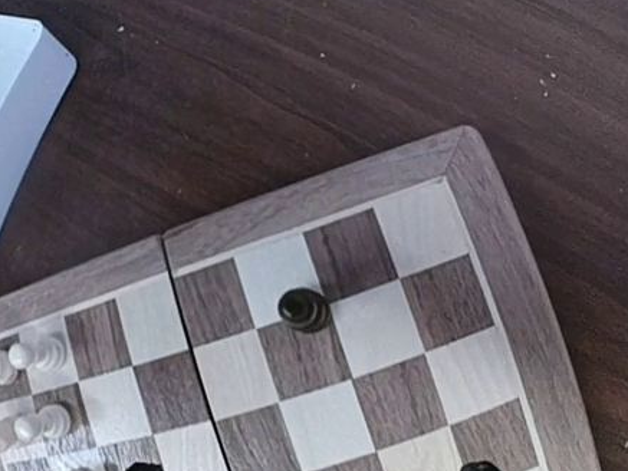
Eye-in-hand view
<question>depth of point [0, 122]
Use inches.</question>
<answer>8.5 inches</answer>
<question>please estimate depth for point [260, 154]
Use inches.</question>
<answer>9.2 inches</answer>
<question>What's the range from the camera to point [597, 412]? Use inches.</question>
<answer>7.4 inches</answer>
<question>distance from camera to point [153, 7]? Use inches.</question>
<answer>10.3 inches</answer>
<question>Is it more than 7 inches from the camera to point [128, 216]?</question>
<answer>Yep</answer>
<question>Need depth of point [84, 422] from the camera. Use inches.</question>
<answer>7.4 inches</answer>
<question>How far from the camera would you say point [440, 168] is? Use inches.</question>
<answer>7.7 inches</answer>
